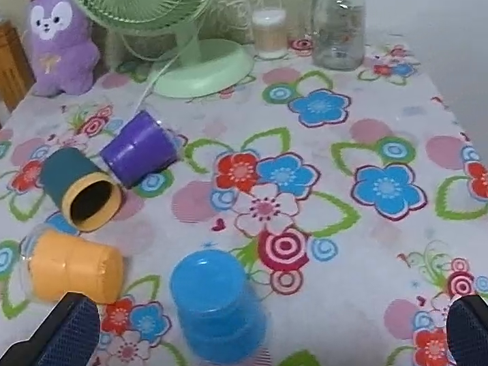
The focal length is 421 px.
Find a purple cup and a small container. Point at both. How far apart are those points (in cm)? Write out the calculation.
Purple cup: at (140, 148), depth ≈ 45.2 cm
Small container: at (269, 31), depth ≈ 65.4 cm
Difference in the image plane ≈ 25.0 cm
Depth difference = 65.4 − 45.2 = 20.2 cm
Distance = √(difference in the image plane² + depth difference²) = √(25.0² + 20.2²) = 32.1 cm
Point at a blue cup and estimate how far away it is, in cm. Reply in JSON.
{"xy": [218, 309], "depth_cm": 26.4}
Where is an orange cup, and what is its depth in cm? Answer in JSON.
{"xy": [75, 267], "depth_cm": 32.8}
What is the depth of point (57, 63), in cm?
63.2
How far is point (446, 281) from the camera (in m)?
0.345
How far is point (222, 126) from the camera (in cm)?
54.9
